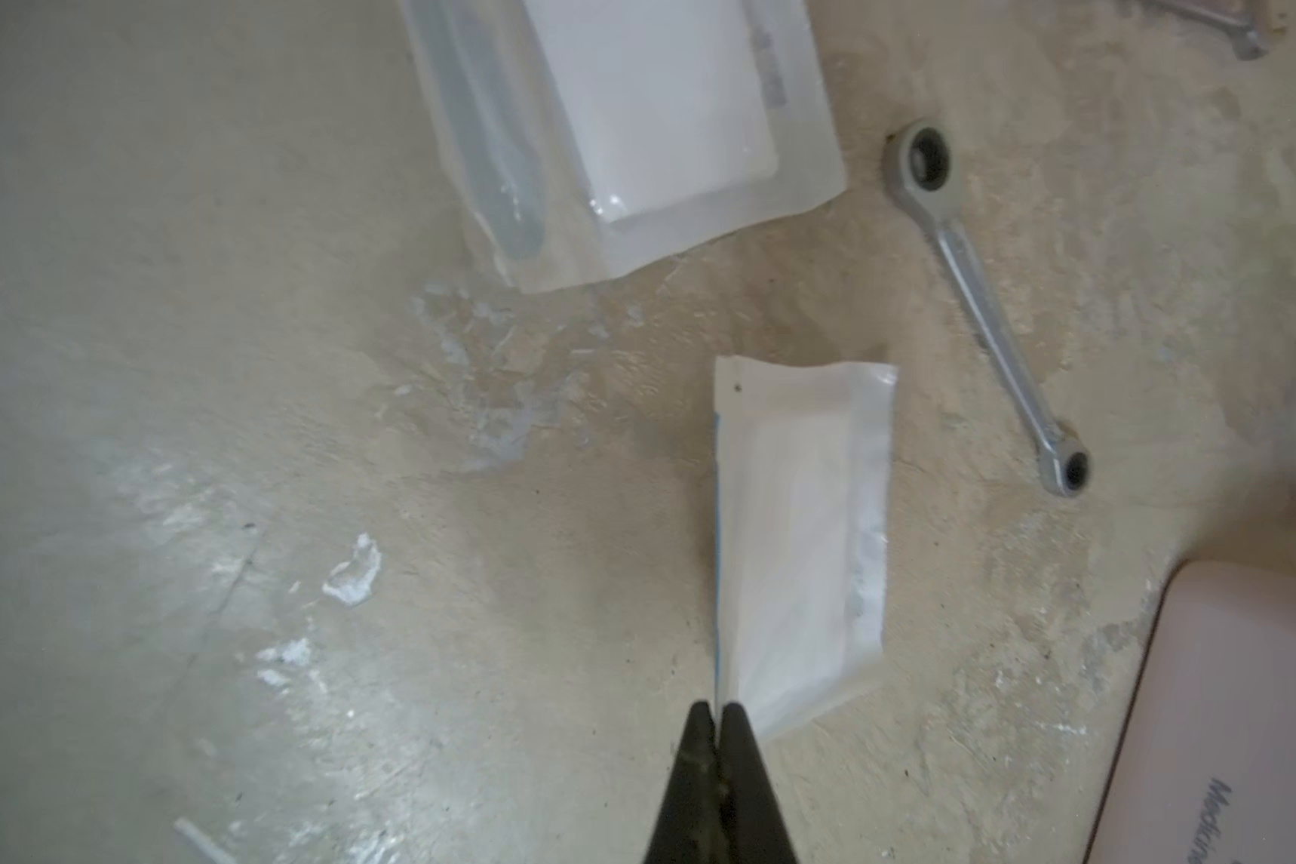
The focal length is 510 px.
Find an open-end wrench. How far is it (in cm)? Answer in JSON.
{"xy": [922, 183], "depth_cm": 15.0}
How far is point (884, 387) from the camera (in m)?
0.159
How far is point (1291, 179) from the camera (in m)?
0.232
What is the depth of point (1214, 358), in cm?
22.6
